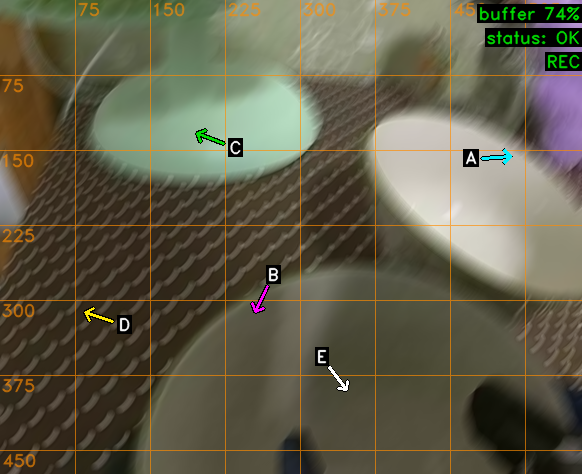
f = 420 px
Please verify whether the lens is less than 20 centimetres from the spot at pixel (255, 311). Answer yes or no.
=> Yes.
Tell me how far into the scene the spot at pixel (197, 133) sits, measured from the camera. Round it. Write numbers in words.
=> Twenty-six centimetres.
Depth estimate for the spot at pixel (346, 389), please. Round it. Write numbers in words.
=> Thirteen centimetres.
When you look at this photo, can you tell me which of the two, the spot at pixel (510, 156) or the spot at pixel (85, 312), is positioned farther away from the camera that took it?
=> The spot at pixel (510, 156).
